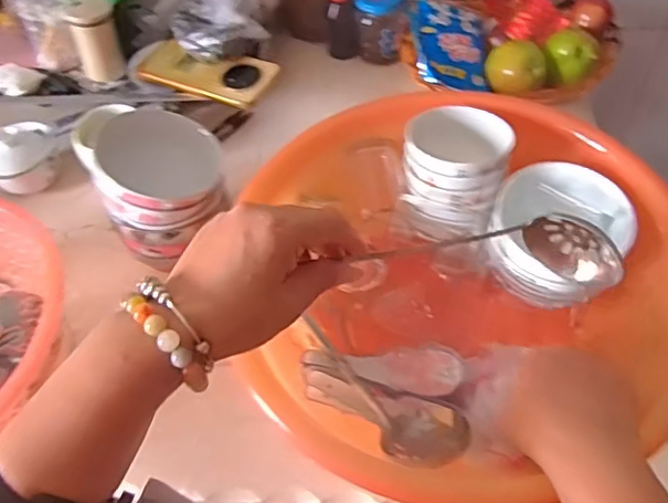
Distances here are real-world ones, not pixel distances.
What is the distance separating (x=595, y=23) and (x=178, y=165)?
51.0cm

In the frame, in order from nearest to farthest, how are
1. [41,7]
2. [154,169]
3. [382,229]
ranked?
[382,229] < [154,169] < [41,7]

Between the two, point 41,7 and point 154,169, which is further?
point 41,7

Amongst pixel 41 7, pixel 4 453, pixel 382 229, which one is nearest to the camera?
pixel 4 453

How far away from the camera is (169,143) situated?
0.623 metres

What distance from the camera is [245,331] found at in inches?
12.53

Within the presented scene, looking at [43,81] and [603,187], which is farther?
[43,81]

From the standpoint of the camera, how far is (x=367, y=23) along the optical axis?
0.792 meters

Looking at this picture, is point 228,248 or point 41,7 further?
point 41,7

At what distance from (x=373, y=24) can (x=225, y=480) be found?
57.1cm

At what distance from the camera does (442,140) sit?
0.571 metres

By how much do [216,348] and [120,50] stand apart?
1.936 ft

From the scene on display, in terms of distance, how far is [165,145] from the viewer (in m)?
0.622

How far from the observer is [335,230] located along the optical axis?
34.8 centimetres

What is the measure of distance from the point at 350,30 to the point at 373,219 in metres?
0.365

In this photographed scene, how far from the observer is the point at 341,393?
478 mm

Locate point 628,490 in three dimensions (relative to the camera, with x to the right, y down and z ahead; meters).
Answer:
(0.162, 0.131, 0.331)

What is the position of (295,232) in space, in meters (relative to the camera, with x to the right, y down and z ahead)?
(-0.020, -0.010, 0.326)

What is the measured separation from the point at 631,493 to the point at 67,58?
77.7cm

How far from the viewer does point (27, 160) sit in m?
0.702

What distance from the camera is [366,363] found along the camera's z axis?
48.3cm

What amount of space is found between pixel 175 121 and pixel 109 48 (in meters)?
0.218

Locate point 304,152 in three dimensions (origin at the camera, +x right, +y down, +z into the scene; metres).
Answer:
(-0.027, -0.092, 0.572)
